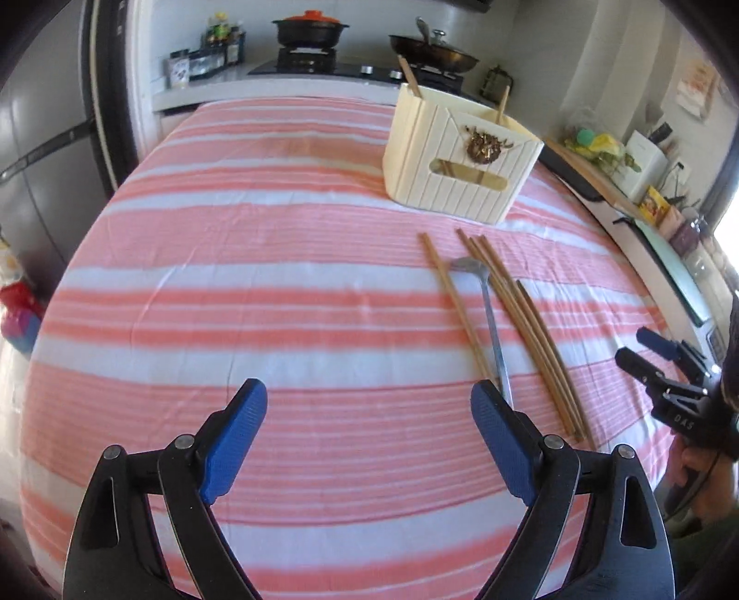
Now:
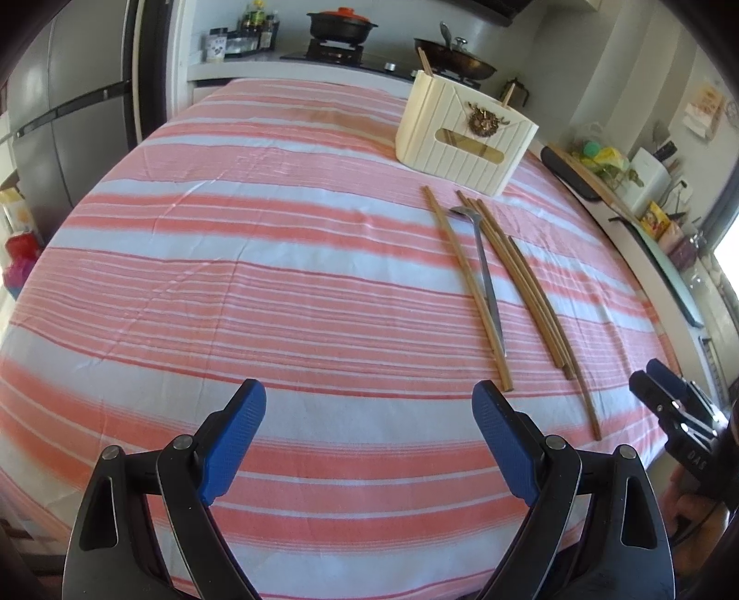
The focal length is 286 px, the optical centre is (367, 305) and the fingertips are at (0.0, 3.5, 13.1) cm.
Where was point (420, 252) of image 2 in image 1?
[425, 333]
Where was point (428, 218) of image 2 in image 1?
[429, 279]
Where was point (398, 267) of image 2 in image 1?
[402, 363]
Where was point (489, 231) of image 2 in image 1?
[497, 282]
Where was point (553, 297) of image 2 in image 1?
[565, 347]
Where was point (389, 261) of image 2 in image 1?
[392, 358]
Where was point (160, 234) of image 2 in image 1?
[139, 351]
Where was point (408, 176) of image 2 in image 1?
[402, 219]
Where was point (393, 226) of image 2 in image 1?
[392, 302]
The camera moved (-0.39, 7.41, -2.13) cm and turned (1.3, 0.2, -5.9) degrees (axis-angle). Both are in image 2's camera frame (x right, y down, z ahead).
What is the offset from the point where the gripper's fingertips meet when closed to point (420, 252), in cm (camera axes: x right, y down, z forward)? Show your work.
Match in image 1: (425, 333)
Lens distortion: small
Corrected for the turn = (425, 333) rotated by (-1.3, -0.2, 5.9) degrees = (421, 345)
Parallax in y = 345 - 252 = 93 px
Pixels from centre = 345 - 305 = 40 px
Depth = (focal length * move down - pixels from centre * move ahead) / parallax = (286 * 7.41 - 40 * (-2.13)) / 93 = (2119.26 - (-85.2)) / 93 = 2204.46 / 93 = 23.7 cm
Right of the camera ≈ 4.6 cm
Down from the camera ≈ -4.6 cm
From the fingertips = (right, down, depth) - fingertips = (4.6, -4.6, 23.7) - (0.0, 3.5, 13.1) = (4.6, -8.1, 10.6) cm
Between the fingers? no
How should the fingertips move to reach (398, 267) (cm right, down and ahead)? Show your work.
Match in image 1: (402, 363)
Lens distortion: small
Corrected for the turn = (402, 363) rotated by (-1.3, -0.2, 5.9) degrees = (395, 373)
Parallax in y = 373 - 267 = 106 px
Pixels from centre = 373 - 305 = 68 px
Depth = (focal length * move down - pixels from centre * move ahead) / parallax = (286 * 7.41 - 68 * (-2.13)) / 106 = (2119.26 - (-144.84)) / 106 = 2264.1 / 106 = 21.4 cm
Right of the camera = (x - centre x) * depth / focal length = (398 - 367) * 21.4 / 286 = 2.3 cm
Down from the camera = (y - centre y) * depth / focal length = (267 - 305) * 21.4 / 286 = -2.8 cm
From the fingertips = (right, down, depth) - fingertips = (2.3, -2.8, 21.4) - (0.0, 3.5, 13.1) = (2.3, -6.3, 8.3) cm
Between the fingers? no
